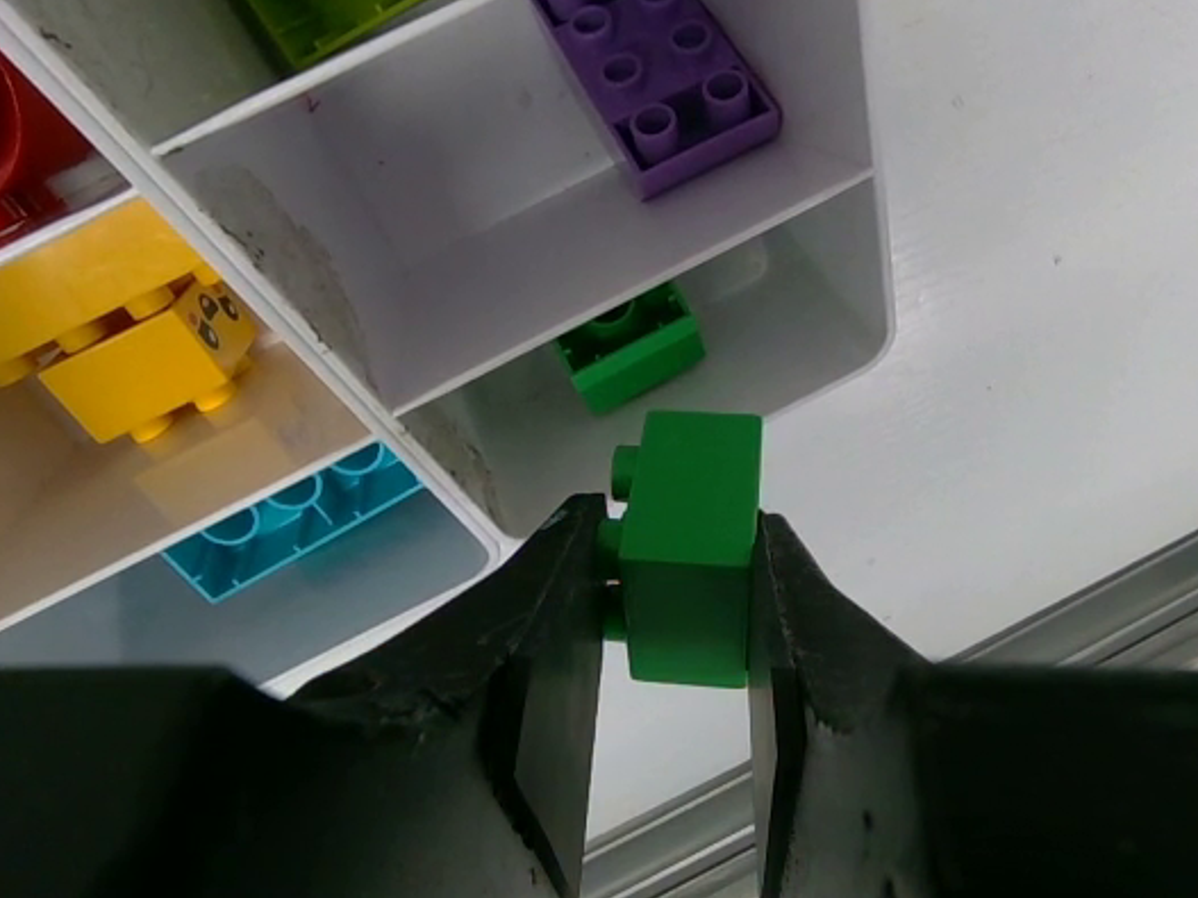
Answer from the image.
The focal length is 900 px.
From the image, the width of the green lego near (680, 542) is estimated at 22 mm.
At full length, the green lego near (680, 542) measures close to 42 mm.
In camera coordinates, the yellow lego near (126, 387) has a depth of 189 mm.
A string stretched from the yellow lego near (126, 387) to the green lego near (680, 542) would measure 140 mm.
